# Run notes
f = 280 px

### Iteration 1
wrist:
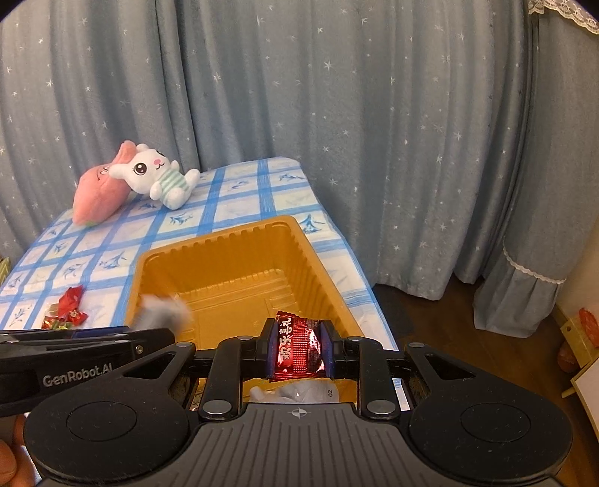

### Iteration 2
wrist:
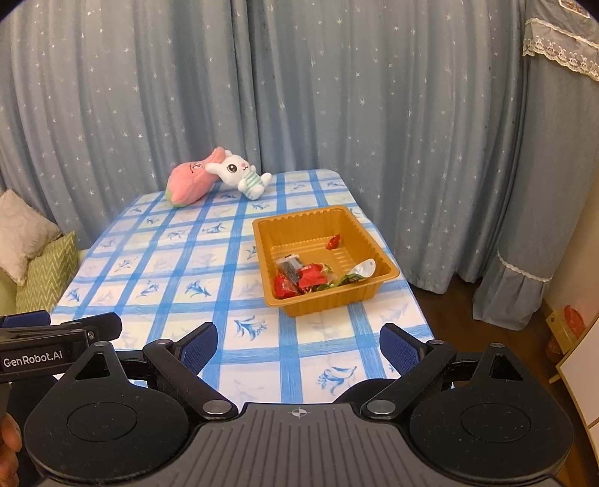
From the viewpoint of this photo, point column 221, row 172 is 29.7 in away.
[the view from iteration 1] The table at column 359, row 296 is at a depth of 12.8 in.
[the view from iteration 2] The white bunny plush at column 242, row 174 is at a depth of 30.5 in.
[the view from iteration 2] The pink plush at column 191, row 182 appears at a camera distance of 30.5 in.
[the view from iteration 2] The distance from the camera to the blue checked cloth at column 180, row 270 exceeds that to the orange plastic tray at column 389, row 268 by 5.6 in.
